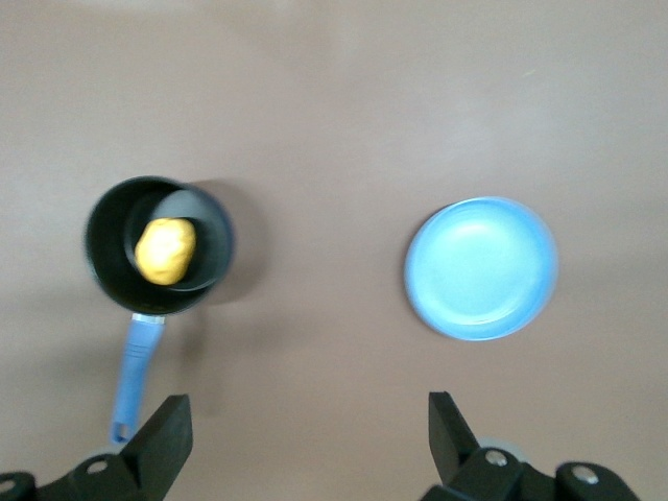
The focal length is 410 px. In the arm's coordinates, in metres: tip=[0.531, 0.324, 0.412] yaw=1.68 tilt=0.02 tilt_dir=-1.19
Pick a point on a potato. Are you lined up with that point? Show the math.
Potato: pixel (165, 245)
Spot straight below the gripper: (332, 258)
Gap right in the image ≈ -0.211 m
Gap up in the image ≈ 0.028 m
Image right, in the arm's axes = (cos(yaw), sin(yaw)) = (cos(1.68), sin(1.68)) = (-0.109, 0.994)
Image up, in the arm's axes = (-sin(yaw), cos(yaw)) = (-0.994, -0.109)
Move = gap right * image right + gap up * image up = -0.211 * (-0.109, 0.994) + 0.028 * (-0.994, -0.109) = (-0.005, -0.213) m
Target = tip + move = (0.531, 0.324) + (-0.005, -0.213) = (0.526, 0.111) m
Length of the move = sqrt((-0.005)^2 + (-0.213)^2) = 0.213 m
Lined up (within 0.02 m)? 0.213 >= 0.02, so no
